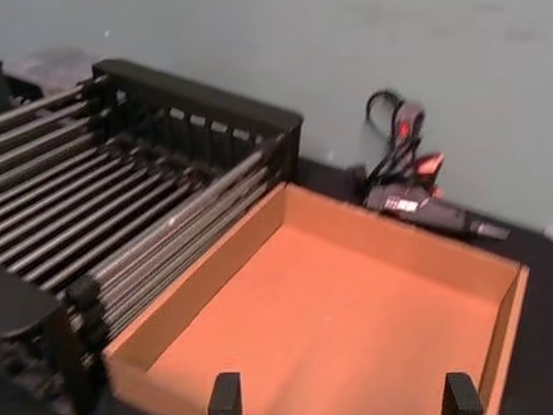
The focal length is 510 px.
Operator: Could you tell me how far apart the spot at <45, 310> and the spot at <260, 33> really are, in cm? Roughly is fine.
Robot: 35
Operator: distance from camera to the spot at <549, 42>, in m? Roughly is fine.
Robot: 0.37
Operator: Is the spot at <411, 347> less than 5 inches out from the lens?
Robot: nope
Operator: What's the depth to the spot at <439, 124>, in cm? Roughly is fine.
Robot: 44
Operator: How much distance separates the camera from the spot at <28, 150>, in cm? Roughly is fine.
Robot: 45
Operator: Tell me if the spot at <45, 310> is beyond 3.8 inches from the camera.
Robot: yep
